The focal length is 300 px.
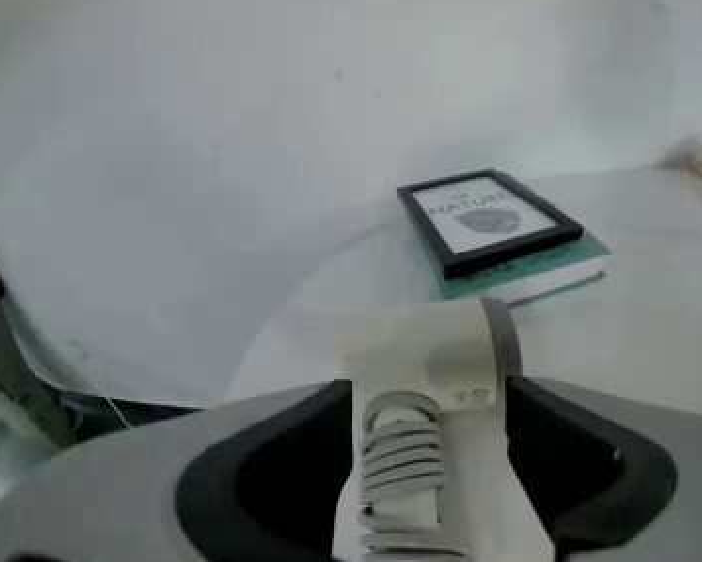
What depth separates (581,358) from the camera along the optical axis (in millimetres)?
198

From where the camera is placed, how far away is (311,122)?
17.79 inches

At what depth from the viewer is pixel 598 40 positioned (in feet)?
0.884

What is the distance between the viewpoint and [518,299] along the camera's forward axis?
0.847 ft

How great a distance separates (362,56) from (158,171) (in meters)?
0.455

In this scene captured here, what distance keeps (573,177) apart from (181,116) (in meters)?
0.718

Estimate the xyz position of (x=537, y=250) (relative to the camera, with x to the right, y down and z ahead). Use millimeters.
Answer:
(180, -26, 249)

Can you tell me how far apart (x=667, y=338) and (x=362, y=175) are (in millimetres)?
481

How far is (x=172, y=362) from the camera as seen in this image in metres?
0.952

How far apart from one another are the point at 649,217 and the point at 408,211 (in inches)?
14.19

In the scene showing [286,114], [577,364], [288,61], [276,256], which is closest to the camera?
[577,364]

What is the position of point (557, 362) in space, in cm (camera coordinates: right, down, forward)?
(16.5, 7.4, 20.5)

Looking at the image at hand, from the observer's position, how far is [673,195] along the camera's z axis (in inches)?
11.60

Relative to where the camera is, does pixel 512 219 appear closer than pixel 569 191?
Yes

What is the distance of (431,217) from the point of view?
1.078 feet

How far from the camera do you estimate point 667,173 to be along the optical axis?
34.1 centimetres

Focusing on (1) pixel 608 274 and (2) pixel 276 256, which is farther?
(2) pixel 276 256

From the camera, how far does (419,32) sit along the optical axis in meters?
0.337

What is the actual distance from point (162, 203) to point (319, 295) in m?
0.454

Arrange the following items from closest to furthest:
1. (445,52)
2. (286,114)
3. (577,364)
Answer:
(577,364), (445,52), (286,114)

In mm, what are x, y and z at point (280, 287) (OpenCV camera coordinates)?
(-156, 16, 671)

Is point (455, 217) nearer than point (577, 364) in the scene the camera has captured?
No

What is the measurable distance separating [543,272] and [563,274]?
0.083 ft
